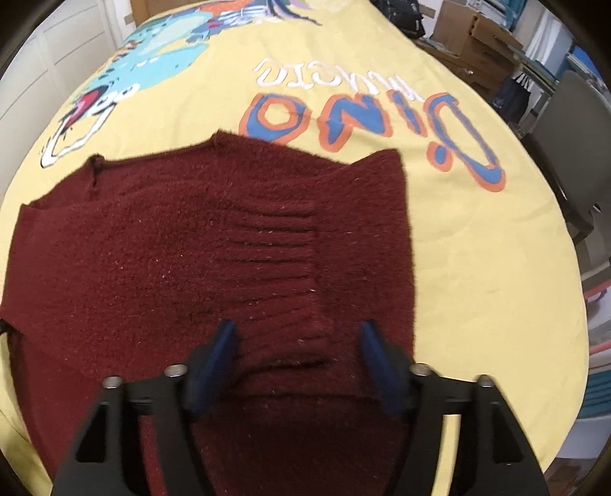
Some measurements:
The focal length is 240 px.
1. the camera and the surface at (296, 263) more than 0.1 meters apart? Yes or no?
yes
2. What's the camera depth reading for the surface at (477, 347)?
around 0.147 meters
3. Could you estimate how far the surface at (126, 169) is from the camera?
around 0.191 meters
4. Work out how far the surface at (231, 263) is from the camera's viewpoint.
around 0.149 meters
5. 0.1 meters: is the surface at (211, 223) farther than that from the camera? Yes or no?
yes
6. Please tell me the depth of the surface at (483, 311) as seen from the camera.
around 0.158 meters
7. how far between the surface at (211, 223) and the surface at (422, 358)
around 0.181 meters
